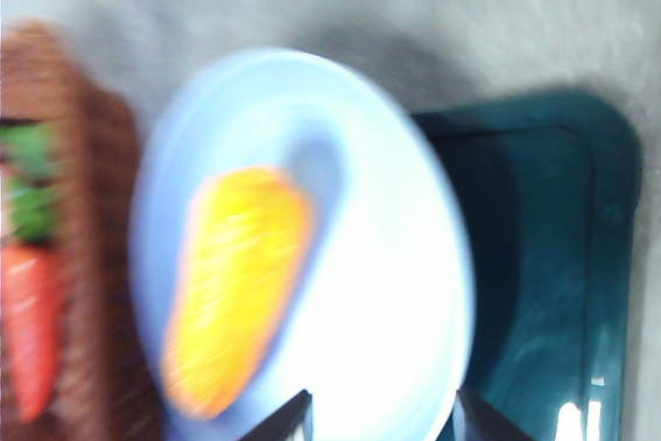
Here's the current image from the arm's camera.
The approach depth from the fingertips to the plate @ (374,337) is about 10.1 cm.
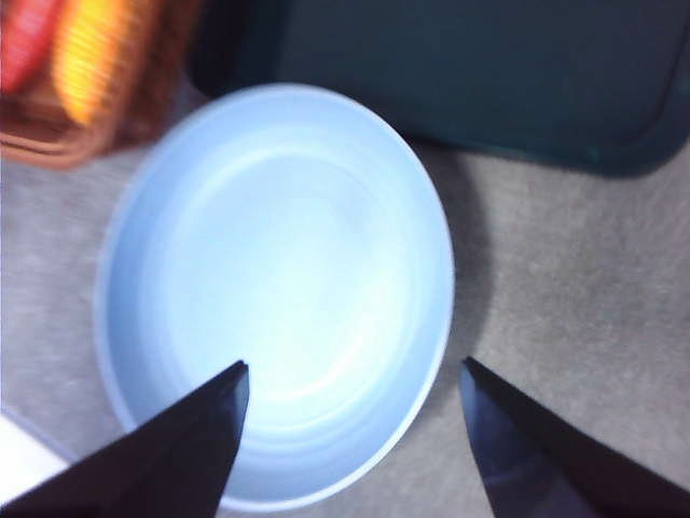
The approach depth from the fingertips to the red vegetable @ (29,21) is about 24.5 cm.
